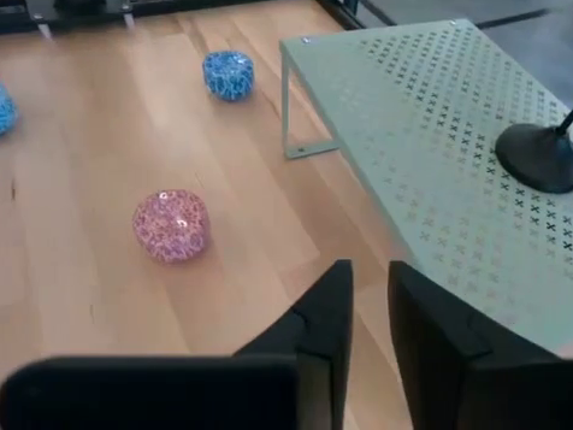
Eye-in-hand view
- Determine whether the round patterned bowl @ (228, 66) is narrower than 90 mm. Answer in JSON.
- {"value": true}
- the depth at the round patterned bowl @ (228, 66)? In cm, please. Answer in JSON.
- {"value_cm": 47.6}
